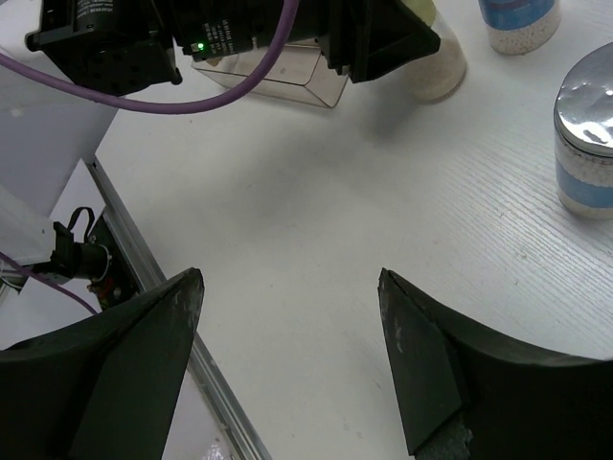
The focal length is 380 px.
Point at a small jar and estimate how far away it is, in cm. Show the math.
Position in the image: (520, 24)
Edge pixels: (487, 27), (557, 27)
Span in pixels = 557 - 487 = 70 px
True span ~ 6.1 cm
Distance = focal length * true span / span in pixels = 380 * 6.1 / 70 = 33.1 cm
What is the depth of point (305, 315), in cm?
43.0
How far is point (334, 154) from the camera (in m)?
0.448
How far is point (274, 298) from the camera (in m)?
0.460
